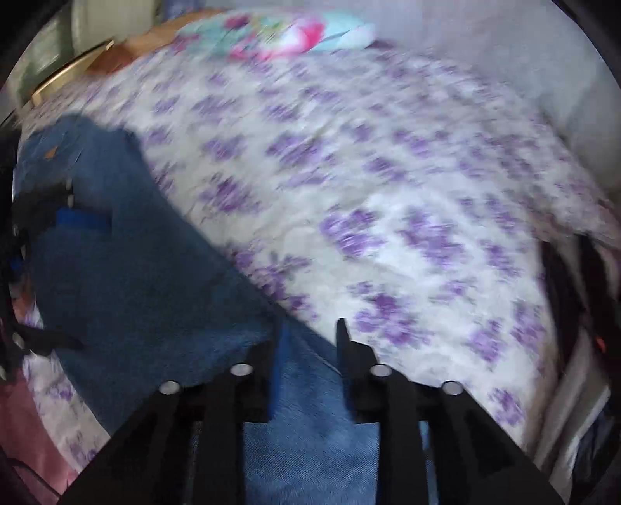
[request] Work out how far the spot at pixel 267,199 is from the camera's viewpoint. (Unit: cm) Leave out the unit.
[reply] 23.1
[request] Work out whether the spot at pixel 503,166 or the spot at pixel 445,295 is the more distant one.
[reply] spot at pixel 503,166
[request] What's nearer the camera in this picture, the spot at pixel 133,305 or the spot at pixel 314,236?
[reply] spot at pixel 133,305
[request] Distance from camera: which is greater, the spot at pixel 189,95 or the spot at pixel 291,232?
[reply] spot at pixel 189,95
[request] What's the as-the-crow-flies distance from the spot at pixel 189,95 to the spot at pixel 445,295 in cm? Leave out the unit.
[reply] 51.5
